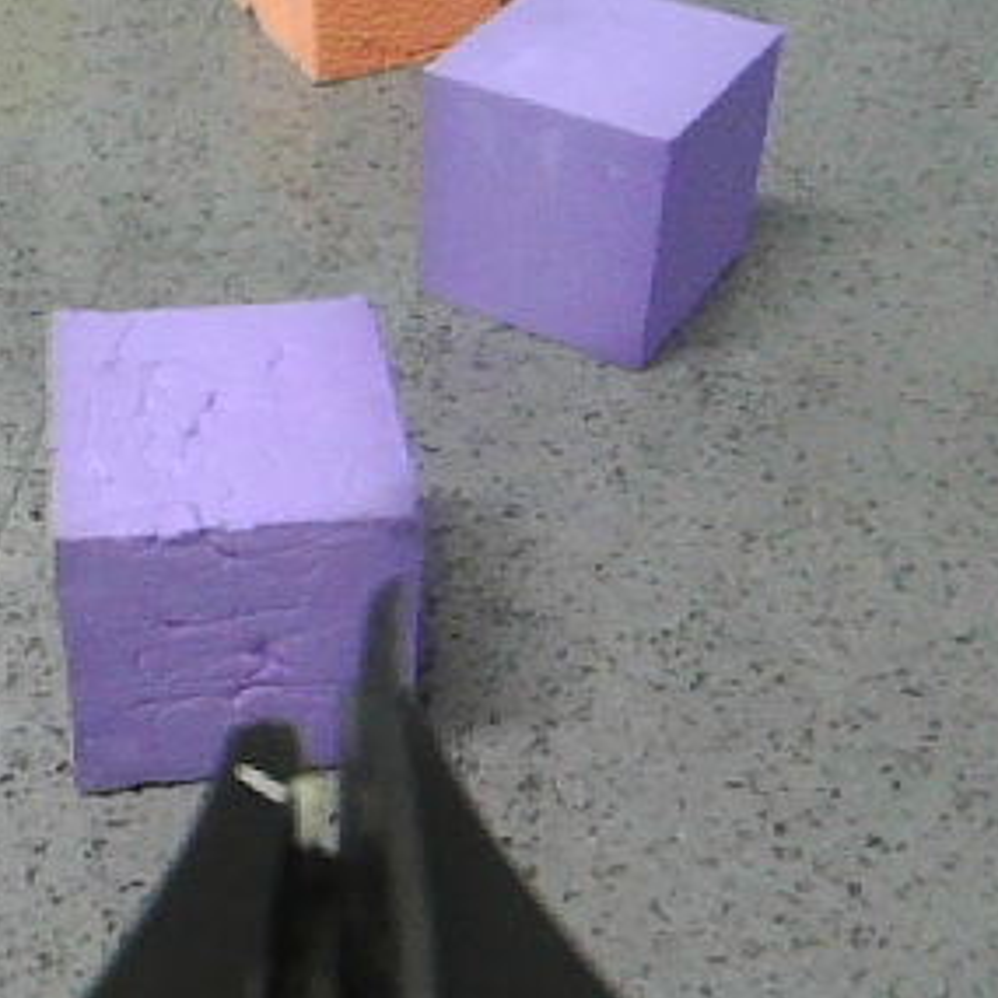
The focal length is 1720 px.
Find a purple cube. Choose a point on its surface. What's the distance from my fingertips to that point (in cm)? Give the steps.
Where the fingertips would meet: pixel (344, 849), depth ≈ 11.7 cm
Purple cube: pixel (597, 120), depth ≈ 35.9 cm
Forward = object depth - fingertip depth = 35.9 - 11.7 = 24.2 cm
Right of the fingertips ≈ 5.9 cm
Down from the fingertips ≈ -8.5 cm
Distance = √(forward² + right² + down²) = √(24.2² + 5.9² + (-8.5)²) = 26.3 cm
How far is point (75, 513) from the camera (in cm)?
26.5
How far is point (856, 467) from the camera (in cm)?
36.2
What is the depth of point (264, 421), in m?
0.28
